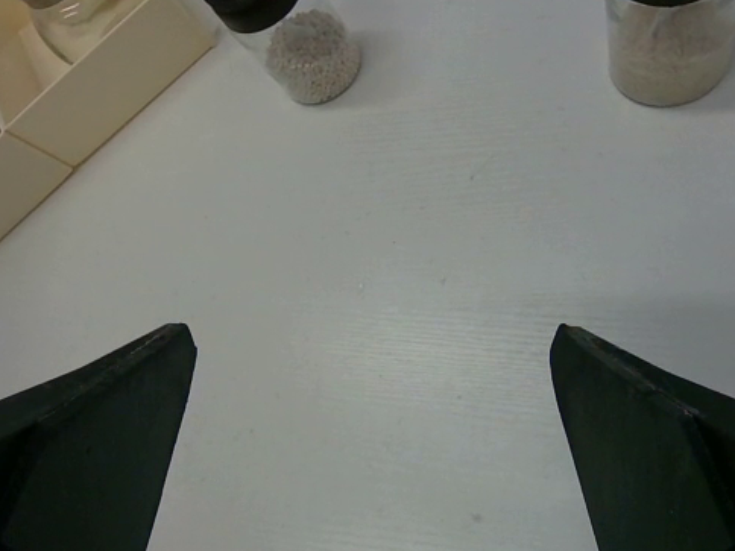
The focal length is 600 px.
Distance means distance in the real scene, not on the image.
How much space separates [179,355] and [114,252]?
36.5cm

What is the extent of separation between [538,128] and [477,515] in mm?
225

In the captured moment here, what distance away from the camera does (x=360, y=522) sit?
33.5 cm

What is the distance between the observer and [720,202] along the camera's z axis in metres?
0.31

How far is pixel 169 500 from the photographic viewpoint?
1.265 feet

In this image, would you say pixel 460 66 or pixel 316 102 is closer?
pixel 460 66

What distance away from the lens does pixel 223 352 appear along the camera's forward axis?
1.321ft

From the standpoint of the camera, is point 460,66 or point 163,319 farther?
point 163,319

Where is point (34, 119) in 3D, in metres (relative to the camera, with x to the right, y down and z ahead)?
(-0.260, -0.122, 0.458)

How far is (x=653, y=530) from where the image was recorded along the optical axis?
95 mm

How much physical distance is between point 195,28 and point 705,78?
1.212 feet

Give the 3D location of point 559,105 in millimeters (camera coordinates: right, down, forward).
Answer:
(117, -104, 360)

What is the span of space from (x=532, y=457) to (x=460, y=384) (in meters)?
0.05

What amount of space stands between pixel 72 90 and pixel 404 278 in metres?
0.30

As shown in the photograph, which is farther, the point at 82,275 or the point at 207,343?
the point at 82,275

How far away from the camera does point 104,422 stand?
10.4 centimetres

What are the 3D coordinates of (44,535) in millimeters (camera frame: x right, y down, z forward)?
(-46, 37, 87)

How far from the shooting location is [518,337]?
0.33 m

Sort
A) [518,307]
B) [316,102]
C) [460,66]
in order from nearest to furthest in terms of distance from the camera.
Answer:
[518,307]
[460,66]
[316,102]

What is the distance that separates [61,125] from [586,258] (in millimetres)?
411

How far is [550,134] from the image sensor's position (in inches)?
14.07

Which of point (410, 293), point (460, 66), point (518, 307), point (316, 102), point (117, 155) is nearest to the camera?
point (518, 307)

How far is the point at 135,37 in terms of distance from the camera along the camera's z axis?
45.2 centimetres
